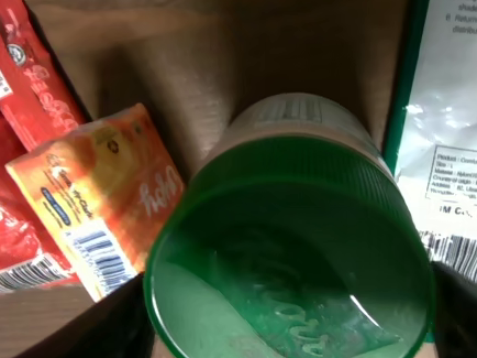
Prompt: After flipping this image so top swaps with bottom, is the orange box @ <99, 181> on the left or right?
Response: left

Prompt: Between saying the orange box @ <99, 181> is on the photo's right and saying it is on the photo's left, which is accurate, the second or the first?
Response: the second

